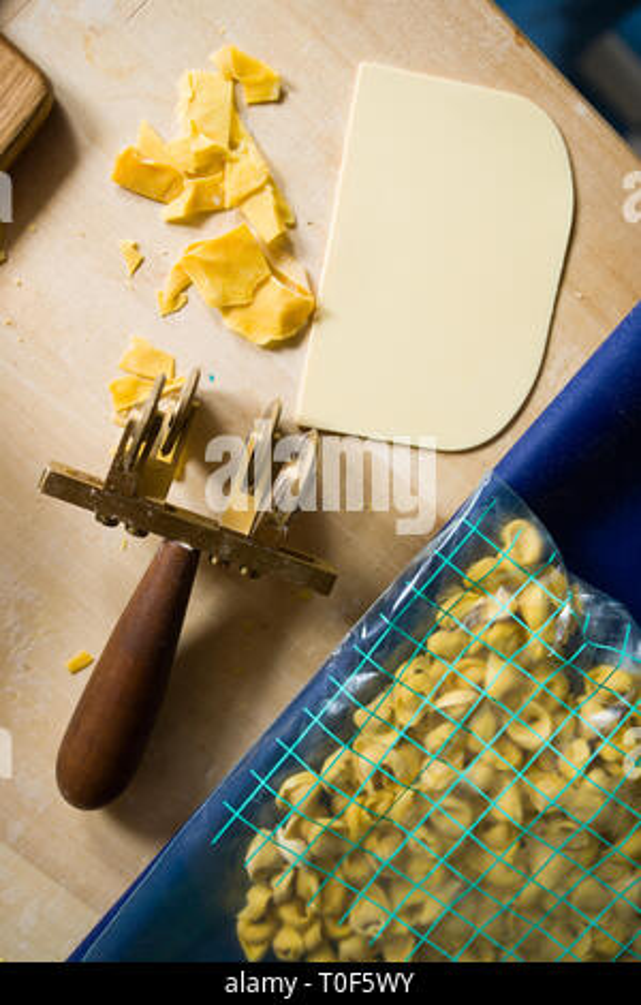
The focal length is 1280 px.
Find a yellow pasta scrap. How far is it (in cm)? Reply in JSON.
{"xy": [270, 313], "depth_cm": 54.1}
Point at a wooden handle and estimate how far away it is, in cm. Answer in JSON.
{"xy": [127, 685], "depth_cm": 50.1}
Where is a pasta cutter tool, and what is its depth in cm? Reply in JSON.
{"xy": [169, 571], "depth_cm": 50.2}
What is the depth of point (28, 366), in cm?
54.2
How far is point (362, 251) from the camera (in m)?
0.548
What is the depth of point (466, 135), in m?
0.549
